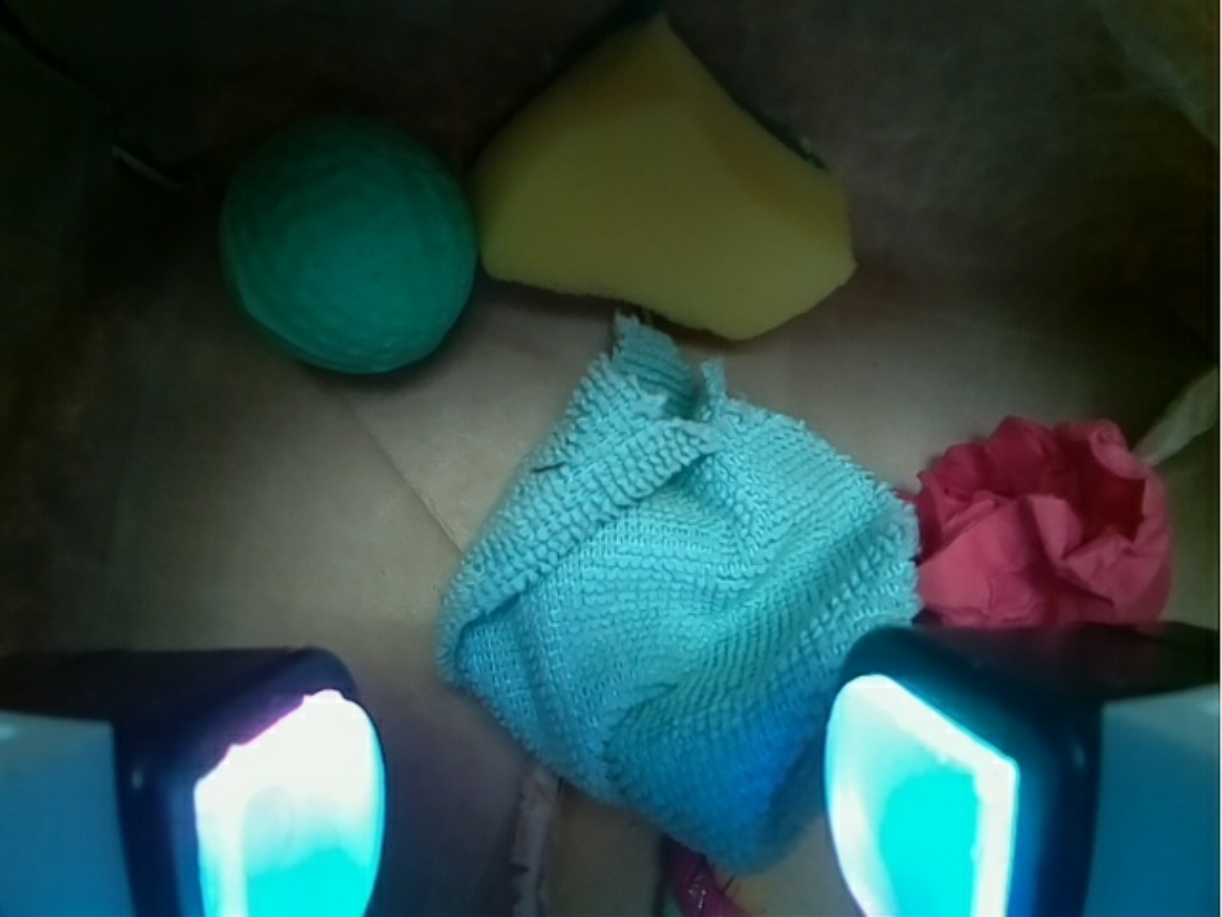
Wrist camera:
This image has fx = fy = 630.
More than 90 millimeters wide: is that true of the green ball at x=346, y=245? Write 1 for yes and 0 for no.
0
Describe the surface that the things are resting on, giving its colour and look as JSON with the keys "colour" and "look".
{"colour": "brown", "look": "creased, like paper or cardboard"}
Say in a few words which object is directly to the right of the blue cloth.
The crumpled red wad
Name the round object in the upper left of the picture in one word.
Ball
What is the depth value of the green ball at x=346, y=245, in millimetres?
94 millimeters
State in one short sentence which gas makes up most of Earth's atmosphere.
Nitrogen makes up most of Earth's atmosphere.
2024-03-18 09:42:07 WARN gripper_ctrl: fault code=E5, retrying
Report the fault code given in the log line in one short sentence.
The fault code is E5.
